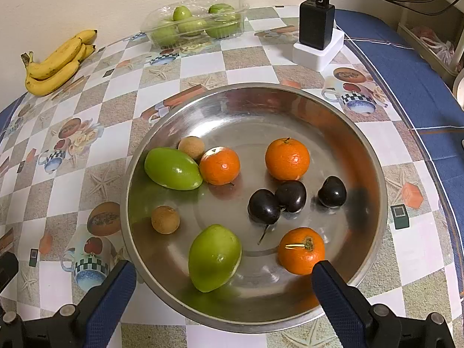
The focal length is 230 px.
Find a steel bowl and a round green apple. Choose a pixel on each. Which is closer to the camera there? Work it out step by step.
Steel bowl: pixel (242, 117), depth ≈ 24.2 cm
Round green apple: pixel (215, 252), depth ≈ 16.4 cm
Comparison: 16.4 < 24.2
Answer: round green apple
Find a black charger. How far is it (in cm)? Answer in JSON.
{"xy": [317, 14], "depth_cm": 19.6}
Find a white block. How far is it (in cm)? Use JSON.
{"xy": [317, 60], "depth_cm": 25.1}
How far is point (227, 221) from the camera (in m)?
0.206
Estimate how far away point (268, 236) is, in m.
0.194
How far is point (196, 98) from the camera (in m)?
0.228
